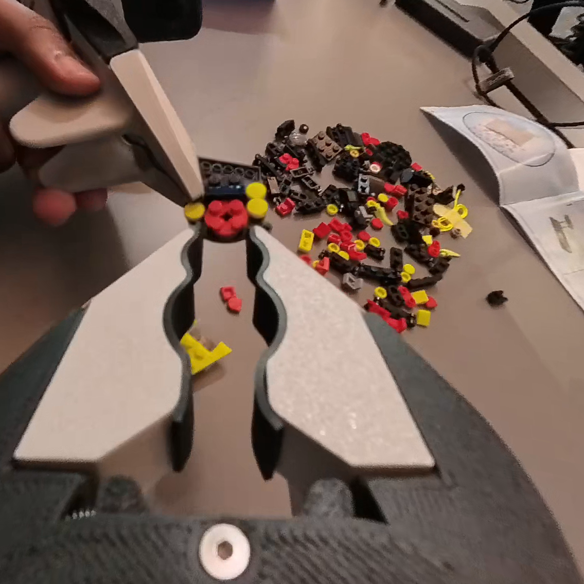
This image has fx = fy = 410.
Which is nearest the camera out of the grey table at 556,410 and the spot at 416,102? The grey table at 556,410
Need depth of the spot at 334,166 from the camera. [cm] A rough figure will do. Approx. 33 cm
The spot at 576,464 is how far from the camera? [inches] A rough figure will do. Approx. 11 in
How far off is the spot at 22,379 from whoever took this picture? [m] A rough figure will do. Approx. 0.07 m
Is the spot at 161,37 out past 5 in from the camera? Yes
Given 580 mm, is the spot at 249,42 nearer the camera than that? Yes
